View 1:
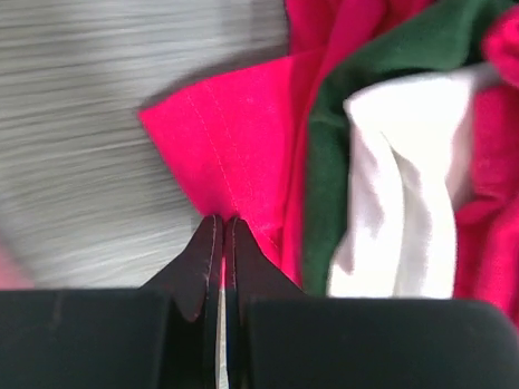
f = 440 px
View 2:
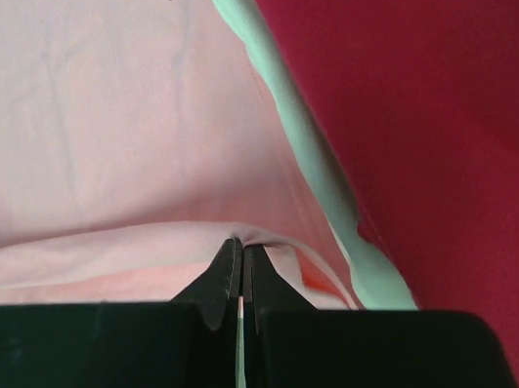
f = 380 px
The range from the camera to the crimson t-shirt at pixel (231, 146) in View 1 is fourteen centimetres.
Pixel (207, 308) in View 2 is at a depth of eight centimetres.
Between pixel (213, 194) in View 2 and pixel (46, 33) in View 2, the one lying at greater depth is pixel (46, 33) in View 2.
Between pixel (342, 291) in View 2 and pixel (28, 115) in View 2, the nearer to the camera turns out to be pixel (342, 291) in View 2.
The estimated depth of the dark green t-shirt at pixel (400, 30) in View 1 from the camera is twelve centimetres.
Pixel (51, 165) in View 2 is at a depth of thirty-two centimetres.
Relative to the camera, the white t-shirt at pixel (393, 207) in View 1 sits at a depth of thirteen centimetres.
